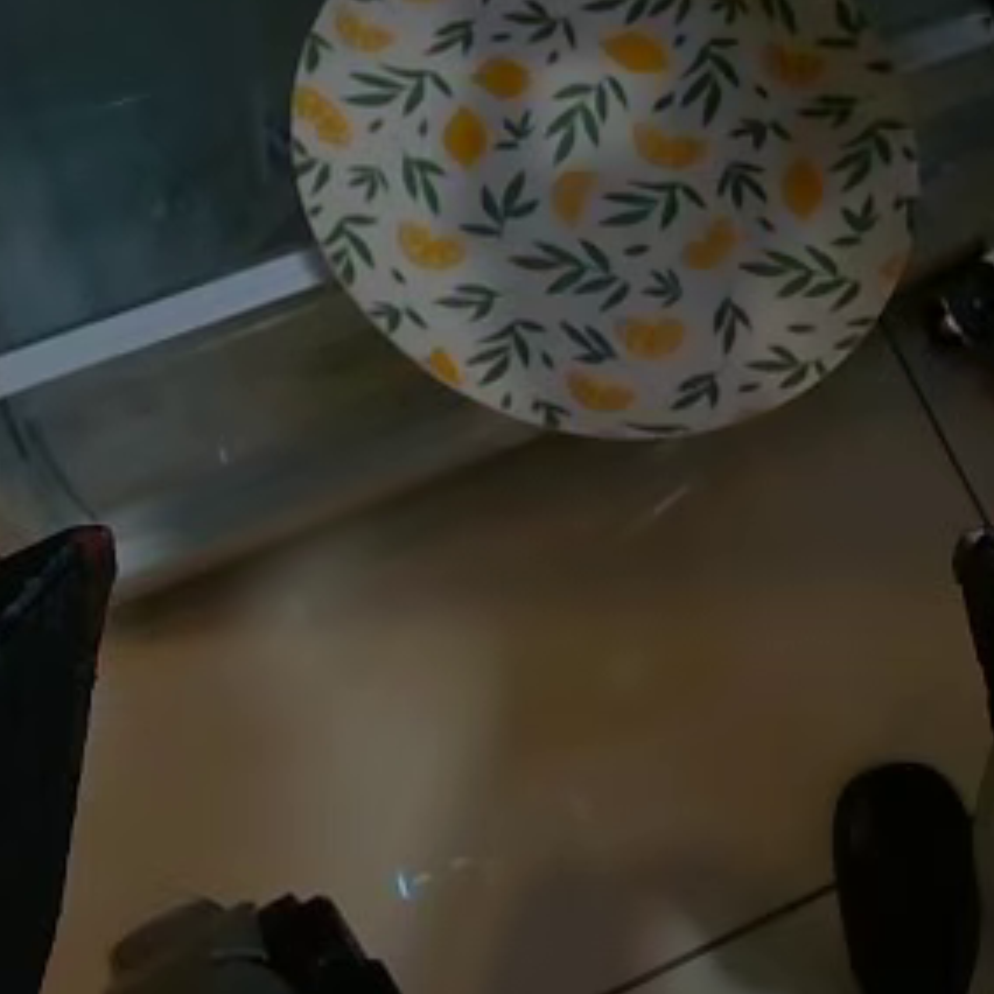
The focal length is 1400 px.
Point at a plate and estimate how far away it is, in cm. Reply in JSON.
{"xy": [607, 148], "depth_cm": 32.9}
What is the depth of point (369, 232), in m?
0.316
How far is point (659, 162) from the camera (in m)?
0.330
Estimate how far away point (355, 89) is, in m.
0.325
